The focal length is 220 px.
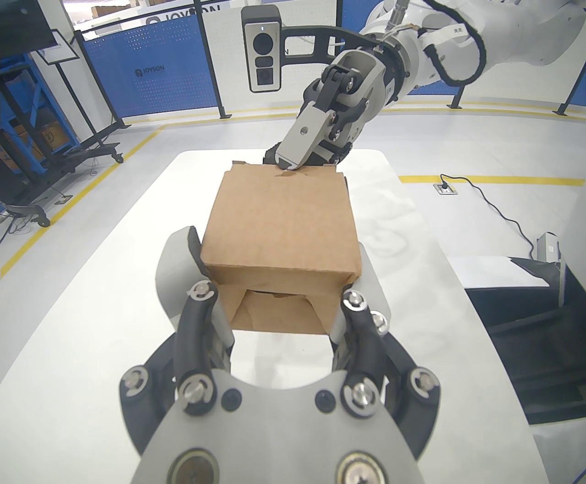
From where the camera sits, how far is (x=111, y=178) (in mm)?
1904

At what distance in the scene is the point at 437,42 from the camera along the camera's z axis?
154 millimetres

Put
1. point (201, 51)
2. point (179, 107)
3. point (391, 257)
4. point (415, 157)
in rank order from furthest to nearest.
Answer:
point (179, 107)
point (201, 51)
point (415, 157)
point (391, 257)

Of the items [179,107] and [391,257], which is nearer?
[391,257]

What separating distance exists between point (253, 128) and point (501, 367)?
8.919 feet

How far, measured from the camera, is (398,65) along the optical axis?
19.5 cm

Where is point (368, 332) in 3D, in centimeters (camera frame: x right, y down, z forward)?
(3.2, 3.1, 7.8)

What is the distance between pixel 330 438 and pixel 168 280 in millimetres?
79

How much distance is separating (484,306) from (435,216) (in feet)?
2.96

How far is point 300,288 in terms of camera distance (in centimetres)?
10.8

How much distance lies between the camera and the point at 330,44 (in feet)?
0.71

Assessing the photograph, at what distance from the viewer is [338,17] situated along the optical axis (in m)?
2.00

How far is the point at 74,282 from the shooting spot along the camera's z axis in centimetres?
33.2

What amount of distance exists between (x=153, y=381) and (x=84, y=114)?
3.46m

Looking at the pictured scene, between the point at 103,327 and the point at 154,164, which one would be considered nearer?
the point at 103,327

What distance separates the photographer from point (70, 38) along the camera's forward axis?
2.13 metres

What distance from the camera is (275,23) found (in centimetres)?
17.8

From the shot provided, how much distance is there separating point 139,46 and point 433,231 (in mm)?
3467

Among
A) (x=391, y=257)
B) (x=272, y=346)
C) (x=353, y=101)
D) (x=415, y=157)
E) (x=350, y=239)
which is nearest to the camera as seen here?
(x=350, y=239)

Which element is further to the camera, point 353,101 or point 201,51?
point 201,51

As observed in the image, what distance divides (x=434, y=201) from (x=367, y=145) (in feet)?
3.00

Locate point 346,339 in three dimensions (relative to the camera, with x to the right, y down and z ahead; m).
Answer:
(0.026, 0.037, 0.084)

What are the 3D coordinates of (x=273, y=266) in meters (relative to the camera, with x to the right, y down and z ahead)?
(-0.003, 0.009, 0.098)
